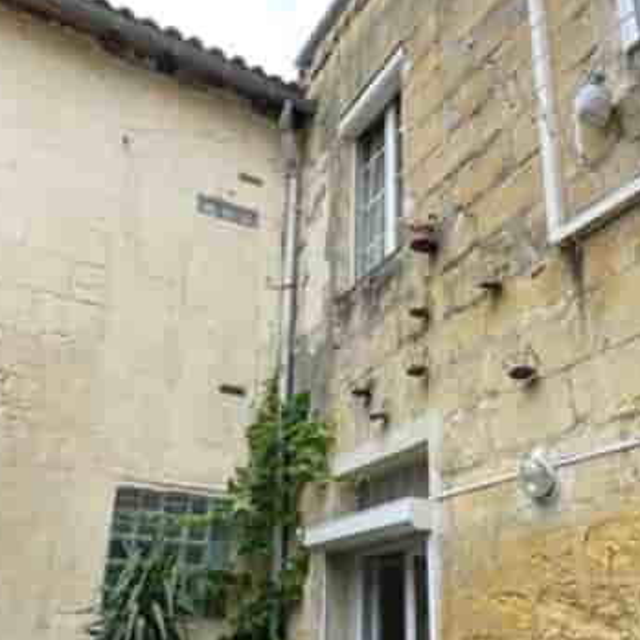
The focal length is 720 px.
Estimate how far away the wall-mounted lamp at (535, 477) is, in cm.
359.0
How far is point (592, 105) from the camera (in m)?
3.60
